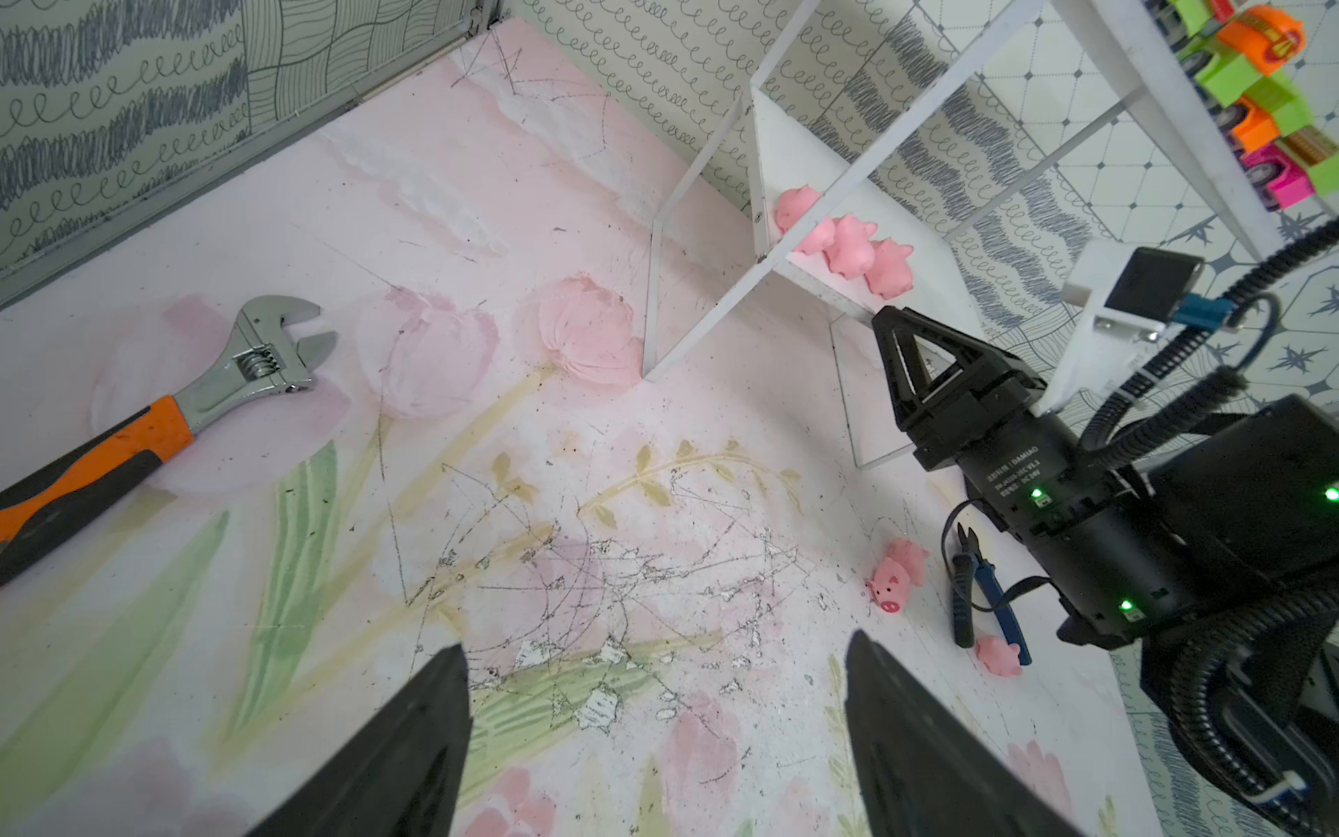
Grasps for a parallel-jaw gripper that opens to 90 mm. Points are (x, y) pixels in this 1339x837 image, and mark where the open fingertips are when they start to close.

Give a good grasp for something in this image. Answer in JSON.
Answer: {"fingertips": [[869, 557], [893, 620]]}

